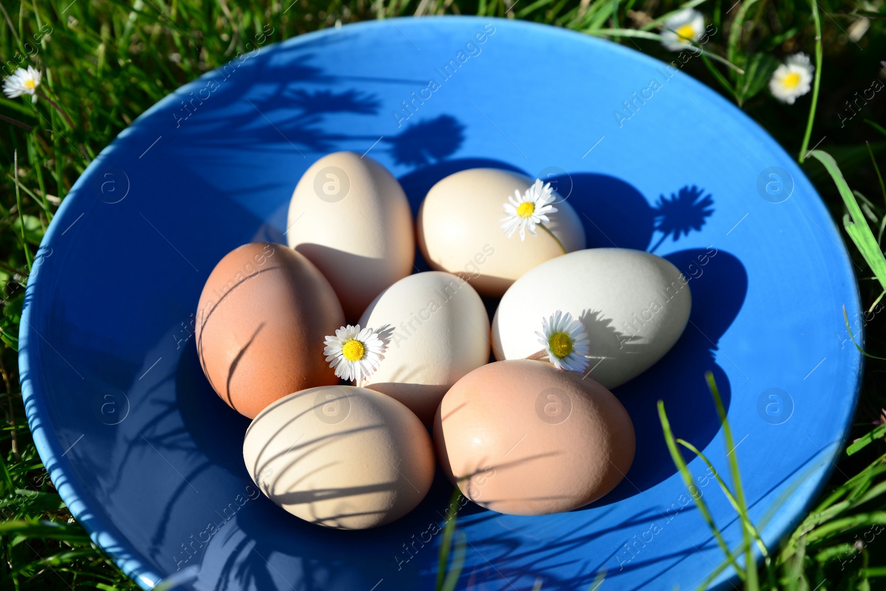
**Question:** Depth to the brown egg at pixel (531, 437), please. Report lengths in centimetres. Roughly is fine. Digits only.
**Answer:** 22

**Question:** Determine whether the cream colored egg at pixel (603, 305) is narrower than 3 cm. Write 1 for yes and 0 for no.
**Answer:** 0

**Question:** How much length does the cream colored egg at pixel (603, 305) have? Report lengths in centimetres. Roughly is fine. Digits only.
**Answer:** 6

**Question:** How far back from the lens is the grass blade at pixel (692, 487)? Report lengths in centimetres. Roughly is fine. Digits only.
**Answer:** 19

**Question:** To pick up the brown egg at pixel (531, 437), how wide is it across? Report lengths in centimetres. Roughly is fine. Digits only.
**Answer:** 4

